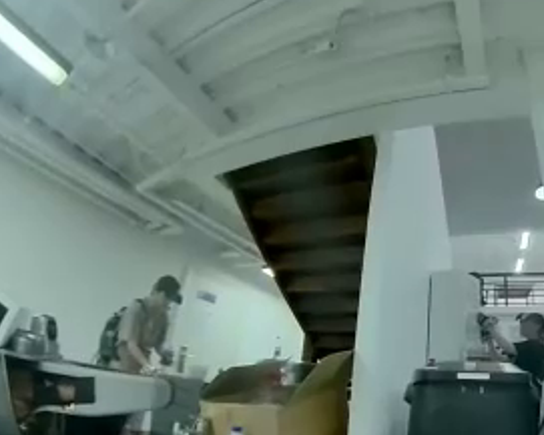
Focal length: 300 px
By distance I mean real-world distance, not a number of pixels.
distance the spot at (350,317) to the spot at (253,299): 2.0 m
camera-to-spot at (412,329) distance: 1.7 m
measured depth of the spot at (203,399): 1.3 m
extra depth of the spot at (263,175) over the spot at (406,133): 0.6 m
